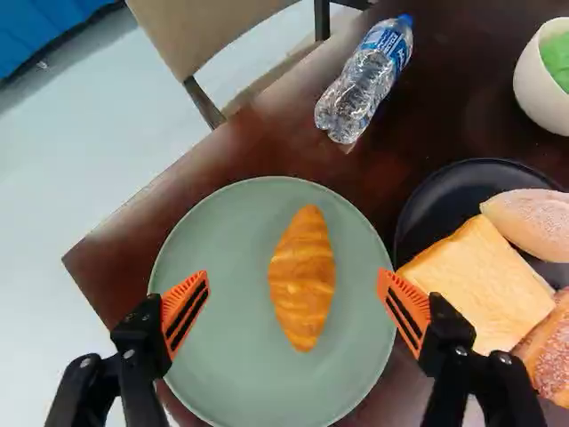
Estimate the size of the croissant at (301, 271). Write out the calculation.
Physical size: about 13.8 cm
Endpoints: (301, 209), (301, 350)
Apparent size = 350 - 209 = 141 px
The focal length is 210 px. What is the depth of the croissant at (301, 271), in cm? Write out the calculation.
Depth = focal length * physical size / apparent size = 210 * 13.8 / 141 = 20.6 cm
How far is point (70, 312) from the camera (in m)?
0.920
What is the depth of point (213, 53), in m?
0.508
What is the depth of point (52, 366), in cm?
87.7
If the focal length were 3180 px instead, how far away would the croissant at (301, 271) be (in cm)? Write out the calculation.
Depth = focal length * physical size / apparent size = 3180 * 13.8 / 141 = 311.2 cm
